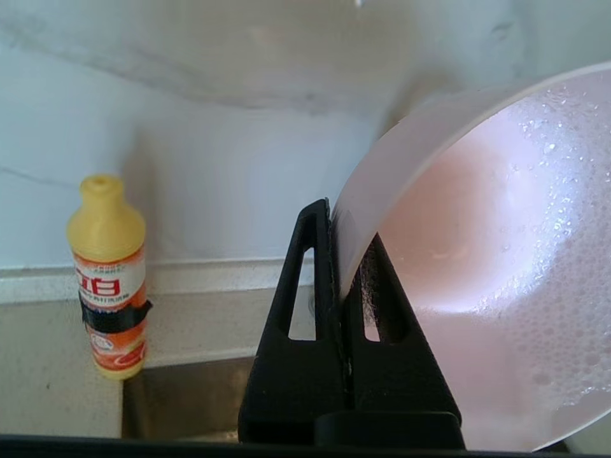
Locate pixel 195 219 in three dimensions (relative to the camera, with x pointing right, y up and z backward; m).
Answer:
(-0.130, 0.012, -0.484)

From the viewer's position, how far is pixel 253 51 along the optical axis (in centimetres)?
37.9

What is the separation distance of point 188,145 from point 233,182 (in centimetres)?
6.8

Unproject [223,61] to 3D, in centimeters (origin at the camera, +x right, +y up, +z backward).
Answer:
(-7.5, 15.4, -37.8)

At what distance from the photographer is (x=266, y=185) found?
48.3cm

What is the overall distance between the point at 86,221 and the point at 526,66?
18.50 inches

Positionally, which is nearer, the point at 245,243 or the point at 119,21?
the point at 119,21

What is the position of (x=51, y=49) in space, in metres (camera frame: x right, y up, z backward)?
(-0.211, 0.150, -0.335)

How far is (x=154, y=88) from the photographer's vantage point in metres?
0.38

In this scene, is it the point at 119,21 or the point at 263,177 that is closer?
the point at 119,21

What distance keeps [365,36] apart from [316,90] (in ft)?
0.22

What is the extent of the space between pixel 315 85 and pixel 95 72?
0.669 ft

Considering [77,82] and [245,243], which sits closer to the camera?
[77,82]

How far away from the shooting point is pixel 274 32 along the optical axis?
1.228 feet

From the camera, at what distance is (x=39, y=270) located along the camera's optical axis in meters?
0.46

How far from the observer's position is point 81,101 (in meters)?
0.37

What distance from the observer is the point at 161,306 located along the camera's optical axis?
50.6 cm

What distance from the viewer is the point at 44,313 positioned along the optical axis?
1.506 ft

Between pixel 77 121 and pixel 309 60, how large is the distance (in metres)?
0.23

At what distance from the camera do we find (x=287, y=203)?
507 millimetres

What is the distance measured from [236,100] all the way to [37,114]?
18.1 cm
